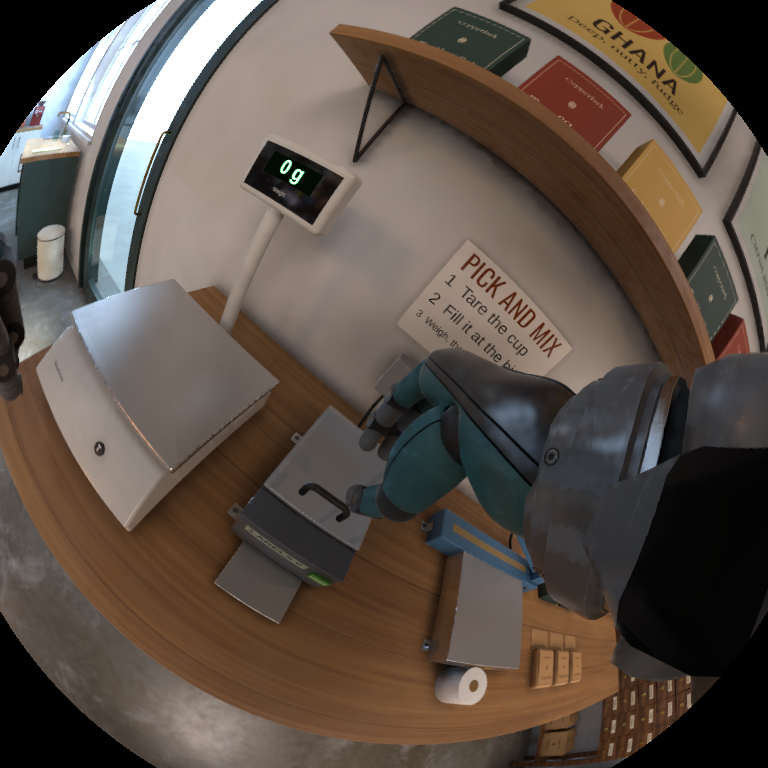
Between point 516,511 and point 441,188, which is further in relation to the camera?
point 441,188

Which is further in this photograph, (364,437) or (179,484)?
(179,484)

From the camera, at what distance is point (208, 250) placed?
57.2cm

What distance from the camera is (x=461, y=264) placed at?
0.448 metres

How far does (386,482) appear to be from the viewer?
0.344ft

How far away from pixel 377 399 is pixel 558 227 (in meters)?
0.521

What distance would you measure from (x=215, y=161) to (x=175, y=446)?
29.16 inches

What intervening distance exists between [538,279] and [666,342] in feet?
0.993

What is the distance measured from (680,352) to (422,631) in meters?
0.686

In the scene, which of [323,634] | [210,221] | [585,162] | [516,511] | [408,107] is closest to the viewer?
[516,511]

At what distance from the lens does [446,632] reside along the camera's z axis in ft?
1.036

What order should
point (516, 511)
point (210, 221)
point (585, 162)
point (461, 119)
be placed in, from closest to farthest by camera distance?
point (516, 511) → point (585, 162) → point (461, 119) → point (210, 221)

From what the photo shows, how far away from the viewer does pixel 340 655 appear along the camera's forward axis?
24.0 cm

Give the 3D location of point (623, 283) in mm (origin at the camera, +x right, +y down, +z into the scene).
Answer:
(453, -190, 340)

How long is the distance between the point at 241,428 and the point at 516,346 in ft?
1.758

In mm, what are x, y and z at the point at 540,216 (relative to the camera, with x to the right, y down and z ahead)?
(286, -306, 366)

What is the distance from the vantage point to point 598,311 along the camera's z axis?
40.3cm

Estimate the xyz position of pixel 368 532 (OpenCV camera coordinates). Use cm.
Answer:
(-2.8, 26.8, 43.5)

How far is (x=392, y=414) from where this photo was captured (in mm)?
176

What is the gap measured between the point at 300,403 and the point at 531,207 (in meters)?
0.604

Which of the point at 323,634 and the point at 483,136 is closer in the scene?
the point at 323,634

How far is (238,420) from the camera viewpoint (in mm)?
373

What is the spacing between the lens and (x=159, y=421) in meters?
0.236
